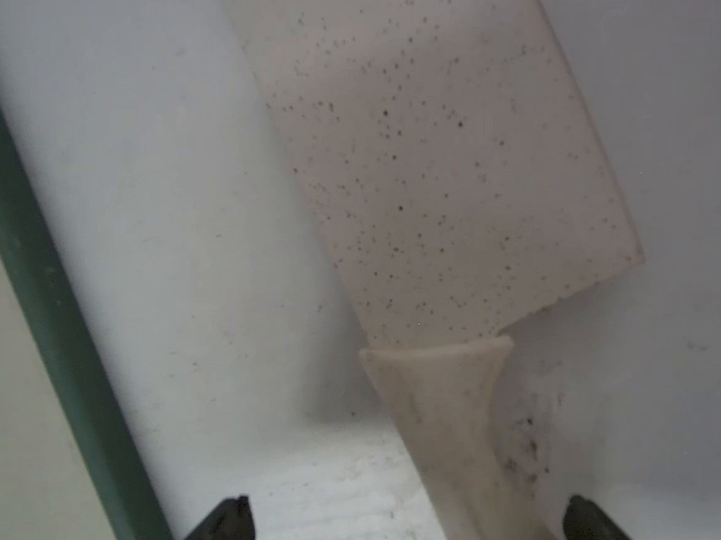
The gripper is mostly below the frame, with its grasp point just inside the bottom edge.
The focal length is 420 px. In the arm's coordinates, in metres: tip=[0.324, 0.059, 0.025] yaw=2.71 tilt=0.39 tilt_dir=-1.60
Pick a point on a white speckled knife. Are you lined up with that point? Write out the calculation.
White speckled knife: pixel (421, 93)
Spot straight below the gripper: (406, 479)
Offset right in the picture ≈ 0.002 m
Offset up in the picture ≈ 0.093 m
Picture right, in the arm's axes = (cos(yaw), sin(yaw)) = (cos(2.71), sin(2.71)) = (-0.908, 0.418)
Picture up, in the arm's axes = (-sin(yaw), cos(yaw)) = (-0.418, -0.908)
Move = offset right × picture right + offset up × picture up = 0.002 × (-0.908, 0.418) + 0.093 × (-0.418, -0.908) = (-0.041, -0.084) m
Goal = tip + move = (0.324, 0.059) + (-0.041, -0.084) = (0.283, -0.025) m
Distance to move = √((-0.041)² + (-0.084)²) = 0.093 m
Lined up (within 0.02 m)? 0.093 ≥ 0.02, so no
